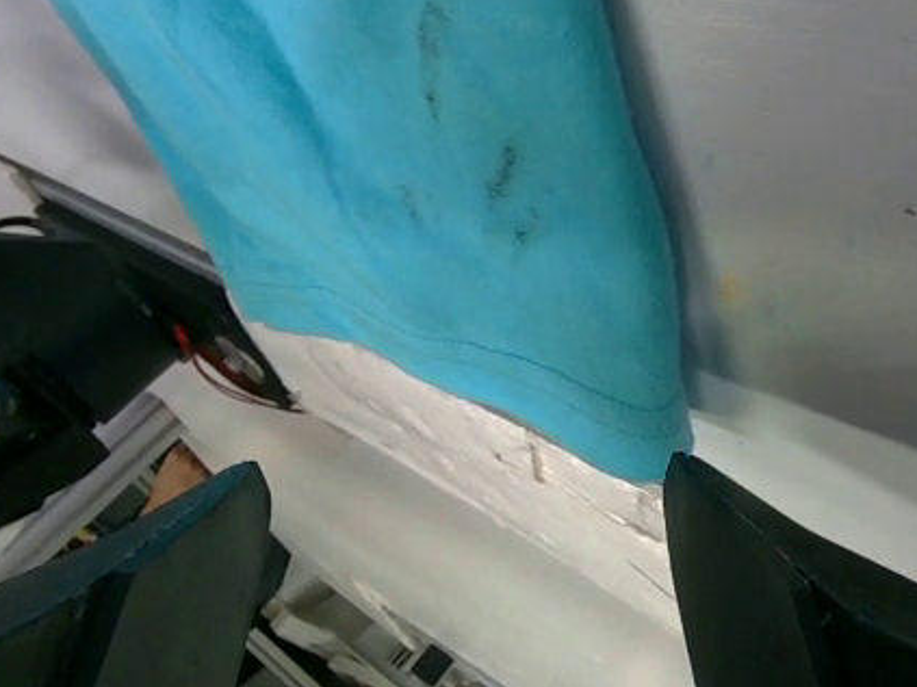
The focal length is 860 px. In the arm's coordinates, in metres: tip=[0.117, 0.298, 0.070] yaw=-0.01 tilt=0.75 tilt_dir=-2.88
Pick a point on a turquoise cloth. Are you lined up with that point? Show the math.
Turquoise cloth: at (350, 37)
Spot straight below the gripper: (583, 353)
Error right in the image: about -0.057 m
Error up in the image: about 0.039 m
Image right, in the arm's axes = (cos(yaw), sin(yaw)) = (cos(-0.01), sin(-0.01)) = (1.000, -0.010)
Image up, in the arm's axes = (-sin(yaw), cos(yaw)) = (0.010, 1.000)
Move = error right * image right + error up * image up = -0.057 * (1.000, -0.010) + 0.039 * (0.010, 1.000) = (-0.057, 0.040) m
Goal = tip + move = (0.117, 0.298) + (-0.057, 0.040) = (0.060, 0.338) m
Length of the move = sqrt((-0.057)^2 + 0.040^2) = 0.070 m
Lined up (within 0.02 m)? 0.070 >= 0.02, so no
